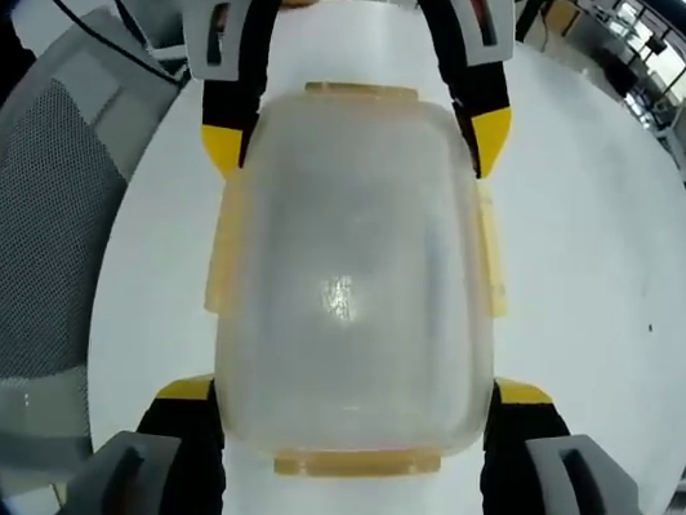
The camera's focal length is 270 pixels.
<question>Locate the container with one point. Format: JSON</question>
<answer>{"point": [351, 283]}</answer>
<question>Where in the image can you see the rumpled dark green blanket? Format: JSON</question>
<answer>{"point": null}</answer>
